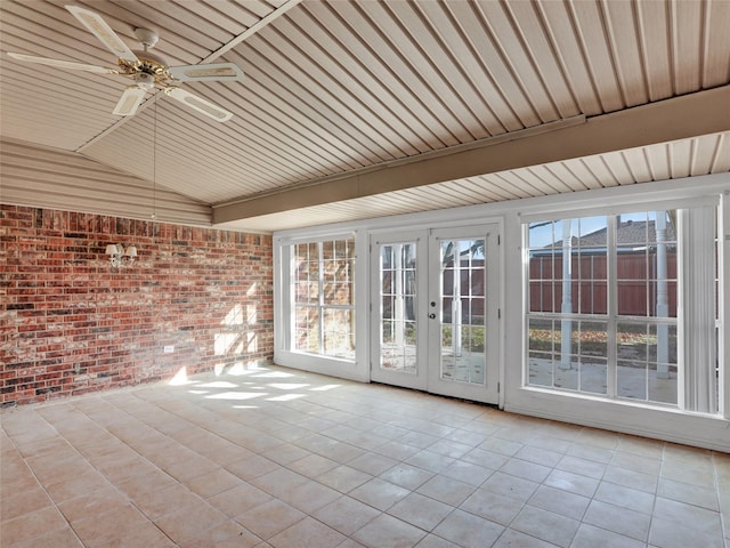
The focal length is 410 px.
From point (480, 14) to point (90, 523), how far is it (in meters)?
4.05

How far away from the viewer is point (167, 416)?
4828mm

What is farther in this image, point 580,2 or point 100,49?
point 100,49

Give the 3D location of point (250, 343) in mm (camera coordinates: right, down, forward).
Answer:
(-2097, 1263, 7473)

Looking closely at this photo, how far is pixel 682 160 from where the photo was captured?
132 inches

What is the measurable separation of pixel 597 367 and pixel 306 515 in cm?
366

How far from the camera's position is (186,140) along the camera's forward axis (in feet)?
15.0

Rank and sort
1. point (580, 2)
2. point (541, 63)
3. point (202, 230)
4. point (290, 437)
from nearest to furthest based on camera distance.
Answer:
point (580, 2)
point (541, 63)
point (290, 437)
point (202, 230)

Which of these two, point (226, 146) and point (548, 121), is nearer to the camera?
point (548, 121)

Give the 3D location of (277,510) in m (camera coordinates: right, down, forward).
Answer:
(-0.60, 1.64, 2.83)

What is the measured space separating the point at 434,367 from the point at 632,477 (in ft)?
8.75

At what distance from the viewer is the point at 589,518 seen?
2719 mm

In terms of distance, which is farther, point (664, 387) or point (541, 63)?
point (664, 387)

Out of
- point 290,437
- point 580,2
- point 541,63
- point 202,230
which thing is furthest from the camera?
point 202,230

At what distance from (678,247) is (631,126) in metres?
1.71

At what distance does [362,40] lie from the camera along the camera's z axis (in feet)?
8.88

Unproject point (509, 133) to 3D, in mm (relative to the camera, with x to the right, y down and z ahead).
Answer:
(1232, -1203, 3488)

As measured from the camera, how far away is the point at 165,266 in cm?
634

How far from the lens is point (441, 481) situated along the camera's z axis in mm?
3227

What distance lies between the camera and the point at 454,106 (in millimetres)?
3227

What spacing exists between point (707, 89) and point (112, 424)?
20.1ft

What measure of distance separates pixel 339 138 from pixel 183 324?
4236 mm

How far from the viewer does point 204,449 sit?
3.87 meters
